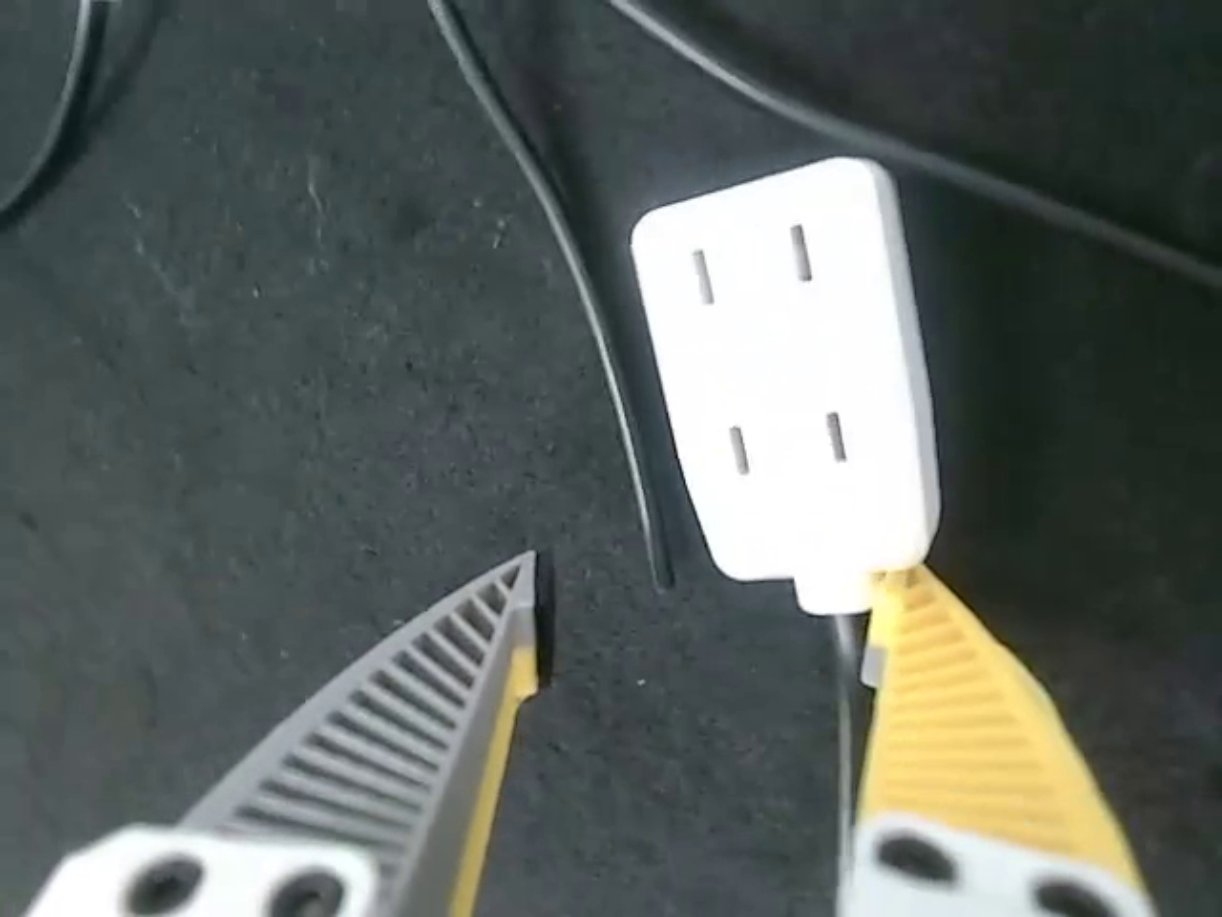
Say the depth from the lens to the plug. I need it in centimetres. 10.2 cm.
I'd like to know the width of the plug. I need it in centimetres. 3.0 cm.
